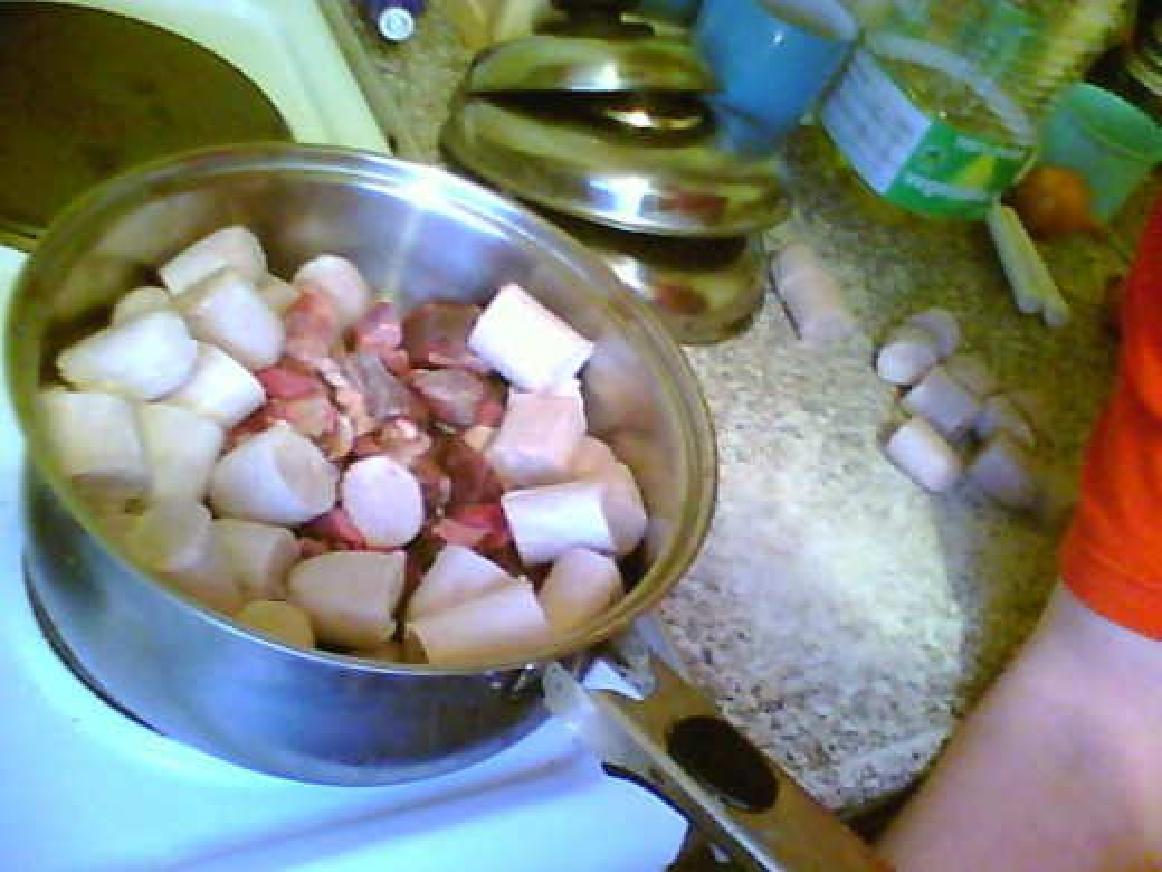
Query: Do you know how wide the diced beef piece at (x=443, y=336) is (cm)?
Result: 2.7 cm.
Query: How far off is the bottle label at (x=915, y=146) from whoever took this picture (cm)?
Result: 100.9 cm.
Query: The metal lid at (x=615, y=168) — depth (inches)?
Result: 36.4 in.
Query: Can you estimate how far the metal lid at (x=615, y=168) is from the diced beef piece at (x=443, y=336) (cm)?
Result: 13.5 cm.
